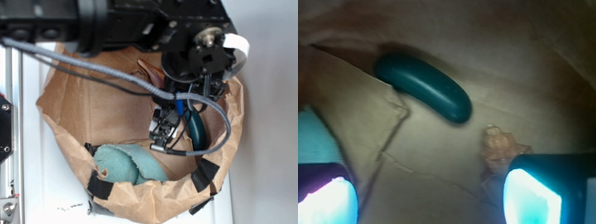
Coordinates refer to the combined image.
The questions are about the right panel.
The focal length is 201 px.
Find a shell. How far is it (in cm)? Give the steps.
Position in the image: (500, 145)
Endpoints: (483, 158), (513, 136)
Size in pixels = √((513 − 483)² + (158 − 136)²) = 37 px
True size ≈ 2.2 cm
Depth = focal length × true size ÷ size in pixels = 201 × 2.2 ÷ 37 = 12.0 cm
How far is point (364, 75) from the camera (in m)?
0.144
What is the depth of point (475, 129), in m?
0.139
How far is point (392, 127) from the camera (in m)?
0.144
